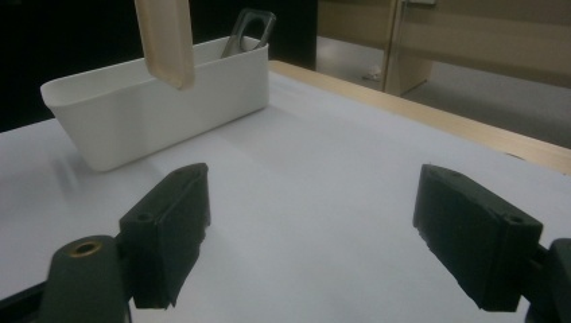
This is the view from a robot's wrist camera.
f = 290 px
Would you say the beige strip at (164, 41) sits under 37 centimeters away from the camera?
Yep
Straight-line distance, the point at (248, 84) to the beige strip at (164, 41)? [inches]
6.9 inches
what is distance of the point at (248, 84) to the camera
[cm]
41.8 centimeters
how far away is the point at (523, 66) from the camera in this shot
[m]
1.330 meters
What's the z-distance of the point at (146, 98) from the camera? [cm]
33.6 centimeters
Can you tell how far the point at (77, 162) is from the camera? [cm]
37.3 centimeters
